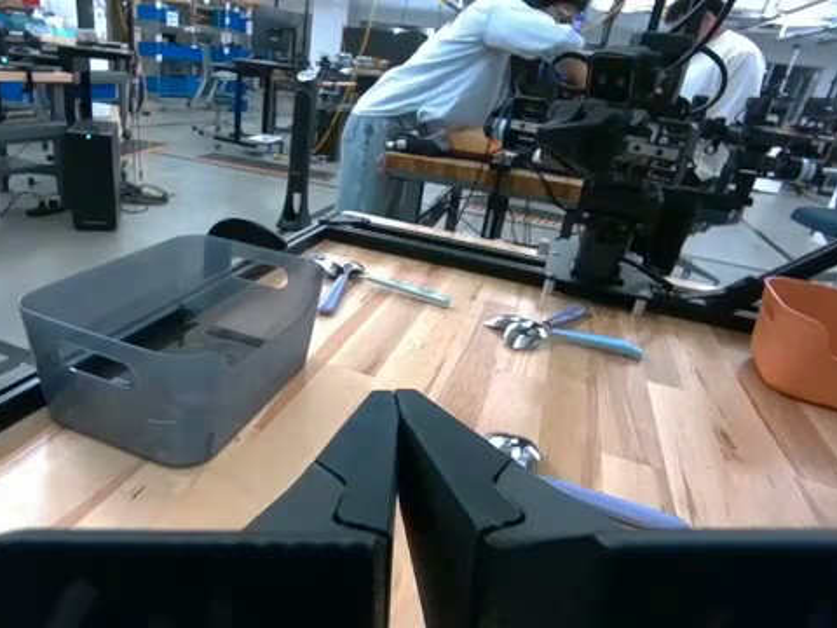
What's the forward offset of the grey bin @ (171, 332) from the fingertips along the tool axis?
1) 357 mm
2) 647 mm
3) 2127 mm
4) 1173 mm
1

In the left-right direction, how far is the grey bin from the fingers?
1) right 163 mm
2) left 163 mm
2

